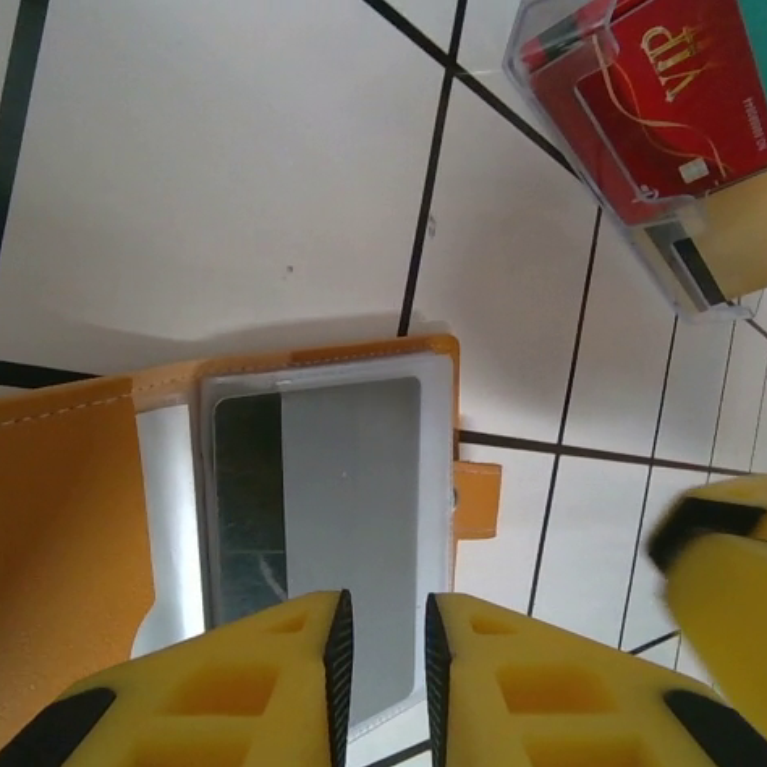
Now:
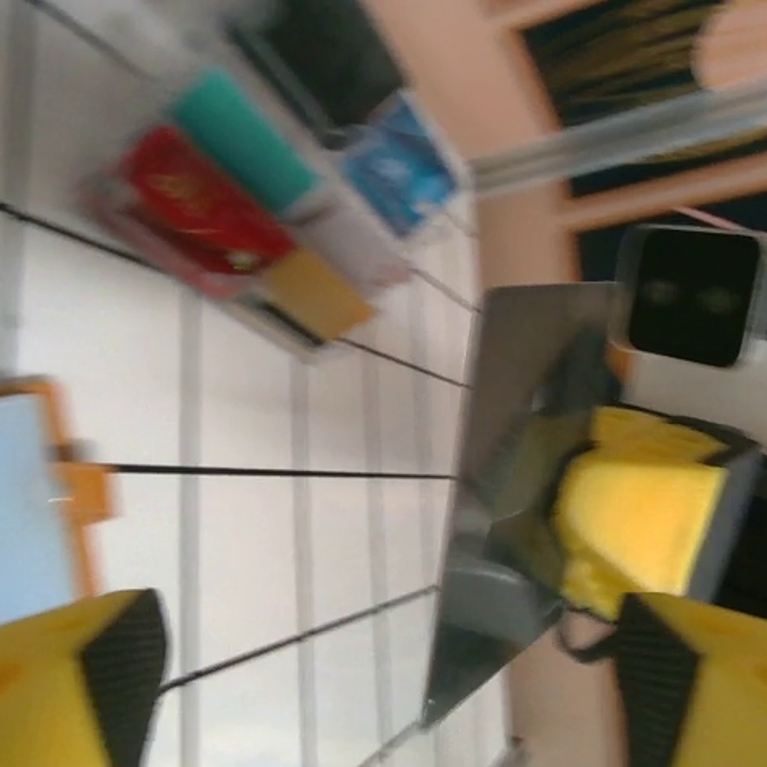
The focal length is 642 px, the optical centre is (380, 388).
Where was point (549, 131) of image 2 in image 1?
out of view
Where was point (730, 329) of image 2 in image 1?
out of view
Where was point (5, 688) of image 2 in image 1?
on the gripper
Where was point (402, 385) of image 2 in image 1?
[752, 356]
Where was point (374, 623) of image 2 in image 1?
[675, 646]
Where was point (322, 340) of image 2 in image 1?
[721, 299]
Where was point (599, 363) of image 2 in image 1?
moved
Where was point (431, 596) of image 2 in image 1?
hidden
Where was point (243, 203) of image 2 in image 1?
[750, 87]
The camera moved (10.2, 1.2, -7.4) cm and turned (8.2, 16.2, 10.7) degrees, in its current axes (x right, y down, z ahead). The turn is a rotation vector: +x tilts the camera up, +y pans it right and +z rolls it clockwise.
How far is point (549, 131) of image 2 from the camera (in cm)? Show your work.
Match in image 1: out of view, so can't triangulate
Depth by eye ~ 80.7 cm
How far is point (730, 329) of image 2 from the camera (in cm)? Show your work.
Match in image 1: out of view, so can't triangulate
Depth by eye ~ 19.3 cm
